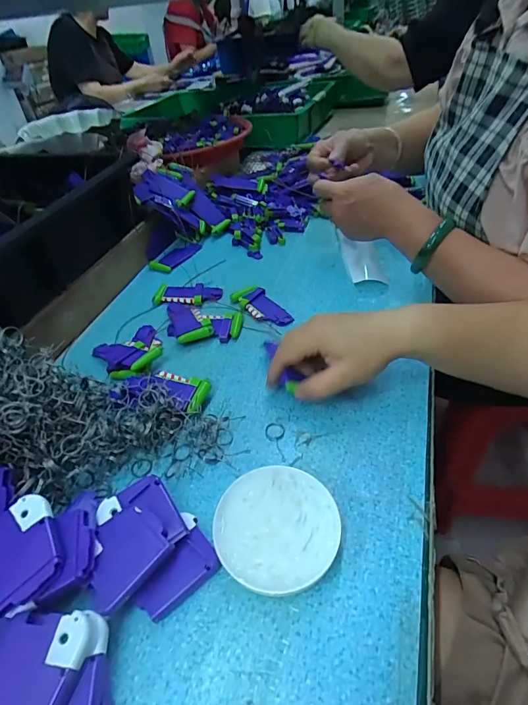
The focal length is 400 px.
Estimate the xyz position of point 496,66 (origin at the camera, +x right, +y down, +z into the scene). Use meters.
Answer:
(0.250, -0.307, 0.431)

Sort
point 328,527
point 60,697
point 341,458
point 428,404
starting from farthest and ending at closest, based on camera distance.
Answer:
1. point 428,404
2. point 341,458
3. point 328,527
4. point 60,697

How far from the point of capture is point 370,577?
28.1cm

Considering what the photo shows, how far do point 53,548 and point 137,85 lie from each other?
2197mm

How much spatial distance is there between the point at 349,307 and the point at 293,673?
381mm

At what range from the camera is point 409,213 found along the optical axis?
48.9cm

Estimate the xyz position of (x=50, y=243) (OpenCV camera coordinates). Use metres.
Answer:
(-0.230, -0.118, 0.432)

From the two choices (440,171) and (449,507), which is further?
(449,507)

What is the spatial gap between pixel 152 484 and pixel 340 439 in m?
0.168

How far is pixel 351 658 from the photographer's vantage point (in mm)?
249

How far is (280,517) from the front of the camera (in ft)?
0.989

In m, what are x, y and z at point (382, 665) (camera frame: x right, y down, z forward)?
(0.073, 0.192, 0.246)

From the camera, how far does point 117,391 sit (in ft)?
1.292

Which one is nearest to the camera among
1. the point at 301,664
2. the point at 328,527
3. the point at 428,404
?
the point at 301,664

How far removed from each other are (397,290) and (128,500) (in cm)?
40.6

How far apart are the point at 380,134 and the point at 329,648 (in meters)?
0.660

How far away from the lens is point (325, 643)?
25.6 cm

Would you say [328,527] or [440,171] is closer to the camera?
[328,527]

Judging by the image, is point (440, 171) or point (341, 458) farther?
point (440, 171)

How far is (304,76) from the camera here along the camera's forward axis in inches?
52.62

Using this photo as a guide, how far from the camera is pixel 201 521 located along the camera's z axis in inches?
12.53

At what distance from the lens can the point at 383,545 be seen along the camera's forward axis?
11.66 inches

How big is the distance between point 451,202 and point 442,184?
0.132 feet
